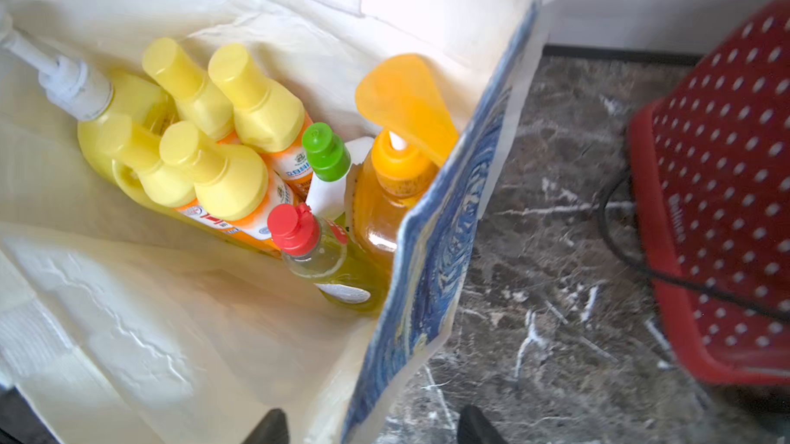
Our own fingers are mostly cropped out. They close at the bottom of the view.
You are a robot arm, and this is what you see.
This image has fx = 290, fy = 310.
### How far is the red-capped bottle from the end effector fingertips? In centimeters, please. Tell me briefly.
12.0 cm away.

### How far above or below the gripper's pointing line does the green cap sit in the in-hand camera? In centimeters, please. Tell me briefly.
That's 5.6 cm up, gripper frame.

### Horizontally speaking, is the green cap right of the tool tip? Yes or no?
No.

### Could you estimate how far the green cap is from the camera? In centimeters, please. Tell me briefly.
It's 20.1 cm away.

